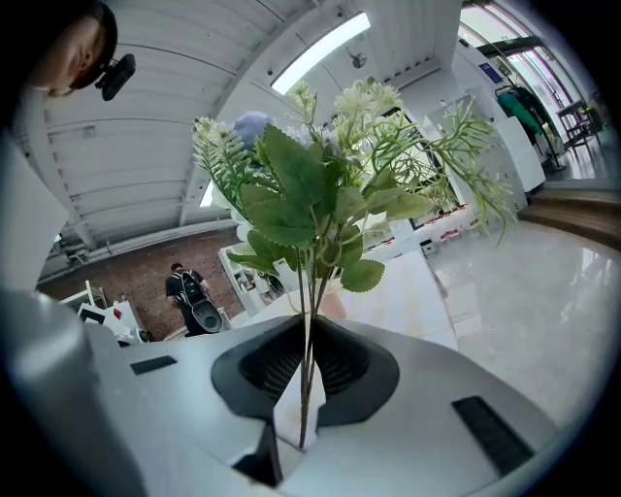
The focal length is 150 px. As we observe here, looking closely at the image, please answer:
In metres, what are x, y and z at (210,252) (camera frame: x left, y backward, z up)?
(2.356, -3.028, -0.155)

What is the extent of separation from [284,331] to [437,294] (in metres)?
0.310

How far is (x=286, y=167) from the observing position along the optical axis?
0.274 ft

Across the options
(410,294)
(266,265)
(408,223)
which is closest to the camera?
(266,265)

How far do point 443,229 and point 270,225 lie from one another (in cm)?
257.2

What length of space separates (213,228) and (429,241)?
4.302m

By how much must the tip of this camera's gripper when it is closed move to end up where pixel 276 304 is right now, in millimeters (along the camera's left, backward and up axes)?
(192, -685, -279)

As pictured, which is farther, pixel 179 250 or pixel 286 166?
pixel 179 250

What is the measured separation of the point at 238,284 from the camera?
3076 millimetres

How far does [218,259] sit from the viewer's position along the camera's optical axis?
3127 mm

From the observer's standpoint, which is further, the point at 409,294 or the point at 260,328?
the point at 409,294

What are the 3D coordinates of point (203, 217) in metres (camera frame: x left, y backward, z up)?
(2.567, -3.004, 0.676)

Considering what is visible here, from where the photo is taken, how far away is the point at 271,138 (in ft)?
0.256

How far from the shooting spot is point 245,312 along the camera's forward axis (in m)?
3.125

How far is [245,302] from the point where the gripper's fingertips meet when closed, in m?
3.565

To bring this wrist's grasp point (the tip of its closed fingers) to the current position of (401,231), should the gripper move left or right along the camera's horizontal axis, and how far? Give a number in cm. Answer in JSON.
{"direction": "right", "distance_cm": 133.3}

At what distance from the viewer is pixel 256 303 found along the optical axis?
2.993m

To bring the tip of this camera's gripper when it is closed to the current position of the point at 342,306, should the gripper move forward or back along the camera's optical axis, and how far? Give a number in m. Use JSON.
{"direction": "forward", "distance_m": 0.240}

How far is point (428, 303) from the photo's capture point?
0.744 feet

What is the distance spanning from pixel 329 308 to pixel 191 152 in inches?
101.23

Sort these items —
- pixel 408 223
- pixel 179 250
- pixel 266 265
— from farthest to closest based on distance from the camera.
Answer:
pixel 179 250 > pixel 408 223 > pixel 266 265

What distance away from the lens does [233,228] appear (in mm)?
3713

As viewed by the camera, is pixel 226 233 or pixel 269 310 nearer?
pixel 269 310

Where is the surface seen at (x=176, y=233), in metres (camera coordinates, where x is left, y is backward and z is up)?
(2.767, -2.374, 0.263)

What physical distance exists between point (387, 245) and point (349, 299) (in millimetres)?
2065

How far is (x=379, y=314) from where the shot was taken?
0.944ft

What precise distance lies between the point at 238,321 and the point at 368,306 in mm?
3295
